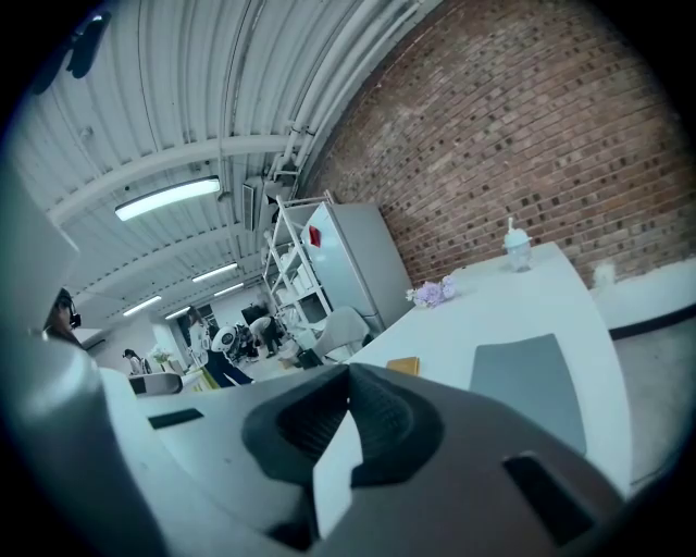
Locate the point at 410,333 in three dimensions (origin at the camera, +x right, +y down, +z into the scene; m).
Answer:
(0.206, 0.176, 0.516)

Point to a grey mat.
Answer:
(527, 386)

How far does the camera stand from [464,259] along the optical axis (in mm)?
1069

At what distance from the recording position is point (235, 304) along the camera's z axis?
3864 millimetres

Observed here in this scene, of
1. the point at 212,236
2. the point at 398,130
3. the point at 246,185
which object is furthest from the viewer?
the point at 212,236

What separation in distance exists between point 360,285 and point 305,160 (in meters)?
1.785

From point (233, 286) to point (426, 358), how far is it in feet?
15.729

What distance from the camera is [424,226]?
122.7cm

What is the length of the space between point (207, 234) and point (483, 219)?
406.5cm

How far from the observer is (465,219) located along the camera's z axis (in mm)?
965

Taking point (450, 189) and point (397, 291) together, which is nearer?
point (450, 189)

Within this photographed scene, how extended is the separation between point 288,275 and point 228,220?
1.665 metres

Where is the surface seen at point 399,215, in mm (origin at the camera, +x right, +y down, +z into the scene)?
(449, -570, 1362)

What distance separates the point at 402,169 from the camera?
115.9 cm

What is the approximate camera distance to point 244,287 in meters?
4.042

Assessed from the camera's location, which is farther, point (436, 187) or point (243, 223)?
point (243, 223)

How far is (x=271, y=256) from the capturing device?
2.662 m

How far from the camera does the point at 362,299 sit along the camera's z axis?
1140 millimetres
